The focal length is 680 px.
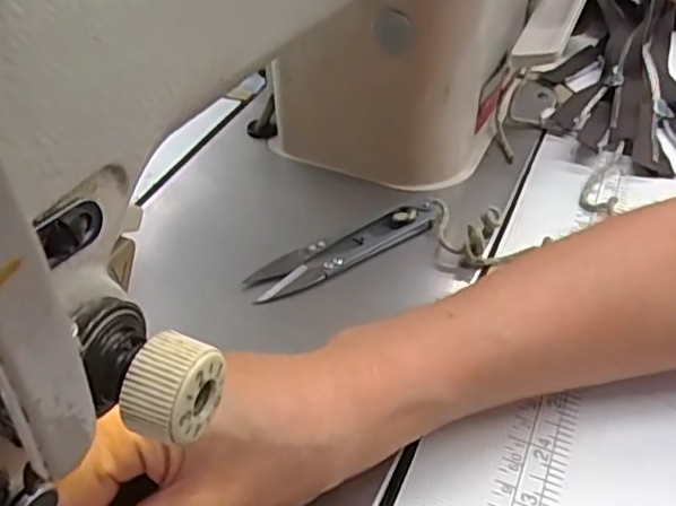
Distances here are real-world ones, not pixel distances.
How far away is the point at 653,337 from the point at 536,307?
4.9 cm

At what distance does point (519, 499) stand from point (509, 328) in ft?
0.205

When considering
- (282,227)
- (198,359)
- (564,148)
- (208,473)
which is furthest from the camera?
(564,148)

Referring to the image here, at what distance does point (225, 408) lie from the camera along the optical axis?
203mm

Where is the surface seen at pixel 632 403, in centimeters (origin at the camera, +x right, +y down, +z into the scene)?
(11.8, 6.0, 27.2)

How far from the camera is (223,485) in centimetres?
20.2

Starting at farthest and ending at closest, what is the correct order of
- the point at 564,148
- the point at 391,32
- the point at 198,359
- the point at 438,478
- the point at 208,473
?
1. the point at 564,148
2. the point at 391,32
3. the point at 438,478
4. the point at 208,473
5. the point at 198,359

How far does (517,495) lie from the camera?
24.5cm

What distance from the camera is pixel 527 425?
0.264m

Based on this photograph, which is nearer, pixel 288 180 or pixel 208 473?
pixel 208 473

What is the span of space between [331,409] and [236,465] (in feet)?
0.109

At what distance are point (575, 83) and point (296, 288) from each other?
25.8 centimetres

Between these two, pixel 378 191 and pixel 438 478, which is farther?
pixel 378 191

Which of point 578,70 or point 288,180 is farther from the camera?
point 578,70

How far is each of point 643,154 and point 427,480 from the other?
0.241 metres

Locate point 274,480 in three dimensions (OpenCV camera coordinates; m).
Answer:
(-0.019, 0.068, 0.204)

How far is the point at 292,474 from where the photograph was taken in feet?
0.674

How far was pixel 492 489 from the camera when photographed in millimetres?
246

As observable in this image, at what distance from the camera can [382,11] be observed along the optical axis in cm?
30.7

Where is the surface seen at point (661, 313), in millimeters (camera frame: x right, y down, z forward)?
(120, 22, 251)

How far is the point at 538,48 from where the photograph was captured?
33.9cm

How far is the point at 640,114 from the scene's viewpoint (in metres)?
0.405

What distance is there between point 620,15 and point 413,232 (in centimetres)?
27.9
